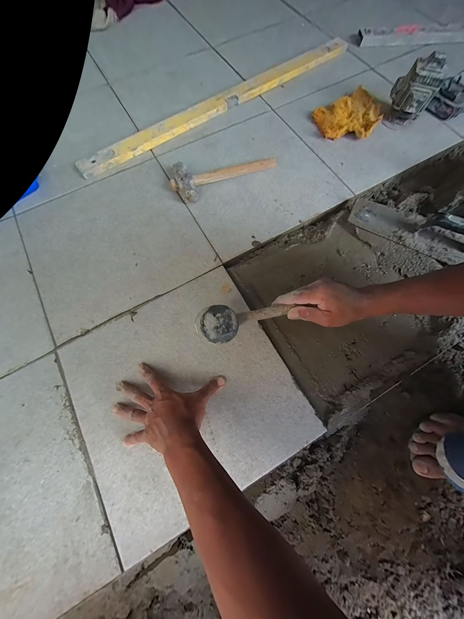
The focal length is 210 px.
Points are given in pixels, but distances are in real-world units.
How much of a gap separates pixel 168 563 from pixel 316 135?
103.9cm

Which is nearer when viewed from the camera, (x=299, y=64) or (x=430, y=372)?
(x=430, y=372)

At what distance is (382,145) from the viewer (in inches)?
23.99

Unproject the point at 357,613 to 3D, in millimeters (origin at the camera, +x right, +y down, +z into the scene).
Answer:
(219, 531, 370)

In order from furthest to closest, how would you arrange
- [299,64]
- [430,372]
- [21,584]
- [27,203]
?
[299,64], [27,203], [430,372], [21,584]

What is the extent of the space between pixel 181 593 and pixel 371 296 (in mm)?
595

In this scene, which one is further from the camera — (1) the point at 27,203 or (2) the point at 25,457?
(1) the point at 27,203

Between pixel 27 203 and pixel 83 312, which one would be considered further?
pixel 27 203

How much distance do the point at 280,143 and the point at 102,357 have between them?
732mm

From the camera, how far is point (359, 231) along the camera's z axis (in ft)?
1.648

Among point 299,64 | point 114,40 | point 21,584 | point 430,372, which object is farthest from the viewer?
point 114,40

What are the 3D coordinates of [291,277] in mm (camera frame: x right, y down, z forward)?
(139, -74, 489)

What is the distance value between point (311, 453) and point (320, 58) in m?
1.164

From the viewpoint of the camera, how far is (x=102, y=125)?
2.151ft

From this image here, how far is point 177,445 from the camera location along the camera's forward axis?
285 mm

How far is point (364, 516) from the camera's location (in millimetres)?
403

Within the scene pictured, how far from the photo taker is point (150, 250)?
518mm

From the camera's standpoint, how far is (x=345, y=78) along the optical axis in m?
0.697

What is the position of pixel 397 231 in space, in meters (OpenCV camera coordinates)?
(0.384, -0.182, 0.492)

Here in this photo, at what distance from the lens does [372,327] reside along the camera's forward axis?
0.440 metres

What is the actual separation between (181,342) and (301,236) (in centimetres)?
38.5

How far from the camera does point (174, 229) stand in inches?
21.02

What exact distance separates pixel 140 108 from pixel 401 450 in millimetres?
1164
